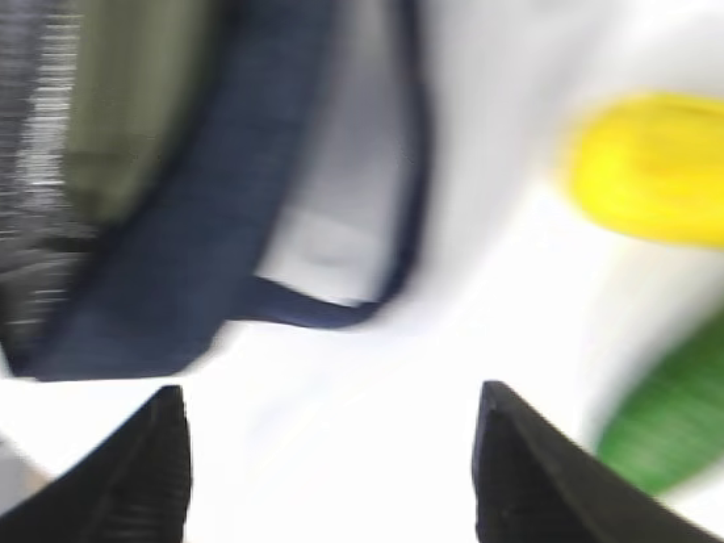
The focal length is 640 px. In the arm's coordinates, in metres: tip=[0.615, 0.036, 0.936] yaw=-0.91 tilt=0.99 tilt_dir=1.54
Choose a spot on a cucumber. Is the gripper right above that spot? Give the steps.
Cucumber: at (685, 396)
Spot straight below the gripper: (663, 404)
Gap right in the picture ≈ 0.007 m
Gap up in the picture ≈ 0.003 m
Picture right, in the arm's axes = (cos(yaw), sin(yaw)) = (cos(-0.91), sin(-0.91)) = (0.614, -0.790)
Picture up, in the arm's axes = (-sin(yaw), cos(yaw)) = (0.790, 0.614)
Move = gap right × picture right + gap up × picture up = 0.007 × (0.614, -0.790) + 0.003 × (0.790, 0.614) = (0.007, -0.004) m
New position = tip + move = (0.615, 0.036) + (0.007, -0.004) = (0.622, 0.032) m
Distance to move = √(0.007² + (-0.004)²) = 0.008 m
Lined up (within 0.02 m)? 0.008 < 0.02, so yes
